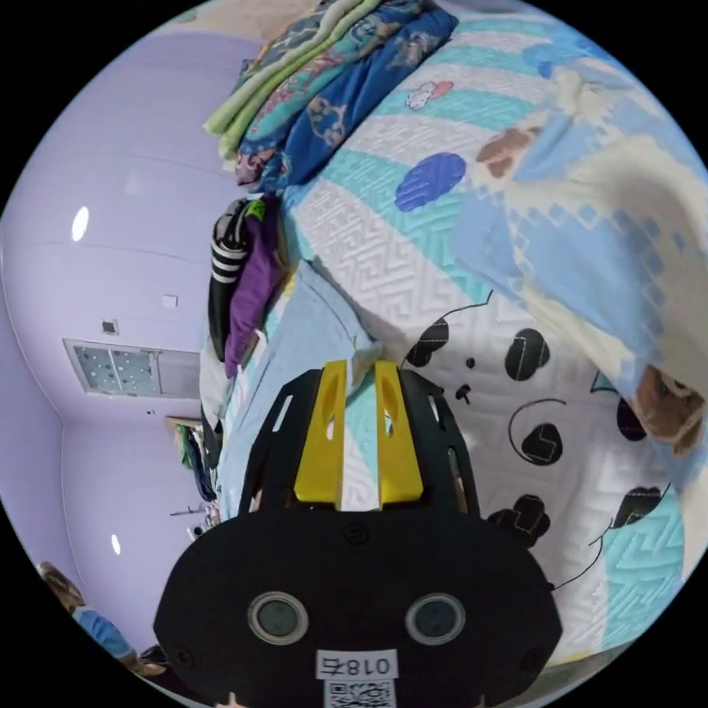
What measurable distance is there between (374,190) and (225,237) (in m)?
0.259

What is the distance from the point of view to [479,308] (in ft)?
0.374

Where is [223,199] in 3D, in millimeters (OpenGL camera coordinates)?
(-678, 803, -866)

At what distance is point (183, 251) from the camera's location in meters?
0.972

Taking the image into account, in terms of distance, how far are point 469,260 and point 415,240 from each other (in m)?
0.065

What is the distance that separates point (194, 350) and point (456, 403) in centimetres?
201.5

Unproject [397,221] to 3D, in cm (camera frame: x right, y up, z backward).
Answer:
(3.6, 11.4, -16.8)

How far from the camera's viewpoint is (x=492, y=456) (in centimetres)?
9.8

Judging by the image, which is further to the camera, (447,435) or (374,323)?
(374,323)

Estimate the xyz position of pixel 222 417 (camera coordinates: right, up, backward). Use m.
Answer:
(-0.450, -0.210, -0.658)

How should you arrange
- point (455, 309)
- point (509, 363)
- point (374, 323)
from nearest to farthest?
1. point (509, 363)
2. point (455, 309)
3. point (374, 323)

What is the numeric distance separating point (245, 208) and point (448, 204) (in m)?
0.468

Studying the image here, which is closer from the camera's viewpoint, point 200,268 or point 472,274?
point 472,274

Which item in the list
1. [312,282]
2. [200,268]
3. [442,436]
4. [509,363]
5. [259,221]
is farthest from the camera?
[200,268]

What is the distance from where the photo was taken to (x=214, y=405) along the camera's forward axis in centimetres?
59.2

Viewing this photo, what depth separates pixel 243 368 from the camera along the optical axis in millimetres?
470

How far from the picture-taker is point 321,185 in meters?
0.285

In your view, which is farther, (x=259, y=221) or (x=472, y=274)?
(x=259, y=221)

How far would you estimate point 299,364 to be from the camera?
0.262 metres

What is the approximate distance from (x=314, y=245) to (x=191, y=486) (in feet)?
10.227

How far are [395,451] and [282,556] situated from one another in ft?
0.157

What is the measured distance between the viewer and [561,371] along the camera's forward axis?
7.8 cm

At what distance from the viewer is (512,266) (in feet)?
0.261
